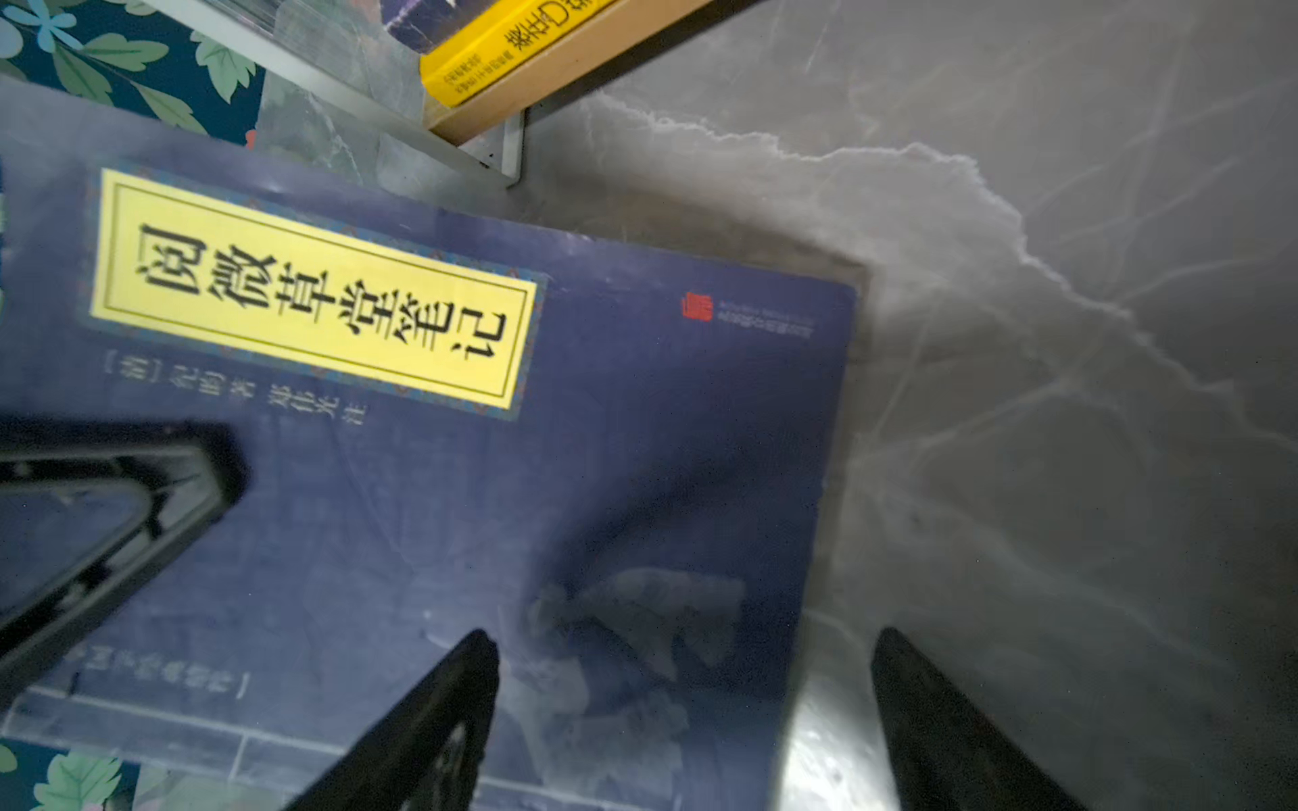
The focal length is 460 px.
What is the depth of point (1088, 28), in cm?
9.5
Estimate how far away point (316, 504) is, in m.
0.108
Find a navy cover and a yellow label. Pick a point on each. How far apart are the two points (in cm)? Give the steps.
Navy cover: at (633, 457), depth: about 11.3 cm
Yellow label: at (309, 295), depth: about 10.7 cm
Gap in the image plane: about 8.4 cm
Depth gap = 11.3 - 10.7 = 0.6 cm
Straight-line distance = sqrt(gap in the image plane^2 + depth gap^2) = sqrt(8.4^2 + 0.6^2) = 8.4 cm
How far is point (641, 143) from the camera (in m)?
0.159
